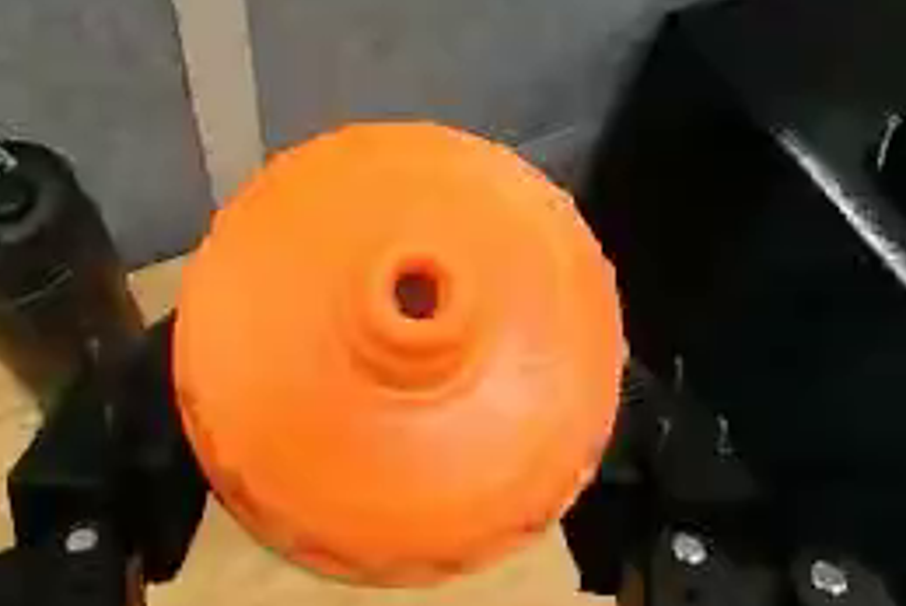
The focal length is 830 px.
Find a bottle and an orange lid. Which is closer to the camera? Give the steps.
Bottle: pixel (12, 239), depth ≈ 32.7 cm
Orange lid: pixel (400, 320), depth ≈ 10.3 cm
Comparison: 10.3 < 32.7
Closer to the camera: orange lid
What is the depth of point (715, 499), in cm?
12.6
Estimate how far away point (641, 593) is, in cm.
11.9
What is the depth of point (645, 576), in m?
0.120
